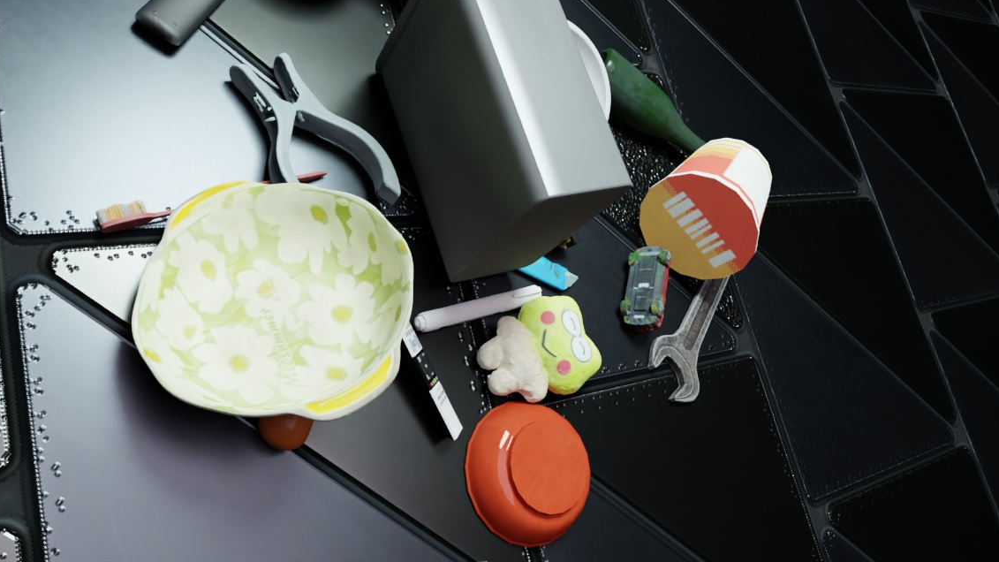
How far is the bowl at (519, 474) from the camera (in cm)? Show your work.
Opposite edges: (527, 402), (527, 547)
Real size ≈ 12.2 cm
Size in the image = 547 − 402 = 145 px
Focal length ≈ 810 px
Depth = focal length × real size ÷ size in the image = 810 × 12.2 ÷ 145 = 68.2 cm
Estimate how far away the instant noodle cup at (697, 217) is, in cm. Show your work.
Opposite edges: (710, 140), (710, 279)
Real size ≈ 15.1 cm
Size in the image = 279 − 140 = 139 px
Depth = focal length × real size ÷ size in the image = 810 × 15.1 ÷ 139 = 88.0 cm
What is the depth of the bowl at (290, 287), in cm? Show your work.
Opposite edges: (134, 299), (413, 299)
Real size ≈ 19.9 cm
Size in the image = 413 − 134 = 279 px
Depth = focal length × real size ÷ size in the image = 810 × 19.9 ÷ 279 = 57.8 cm
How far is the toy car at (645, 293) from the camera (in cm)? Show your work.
Opposite edges: (650, 246), (639, 331)
Real size ≈ 8.7 cm
Size in the image = √((650 − 639)² + (331 − 246)²) = 86 px
Depth = focal length × real size ÷ size in the image = 810 × 8.7 ÷ 86 = 81.9 cm
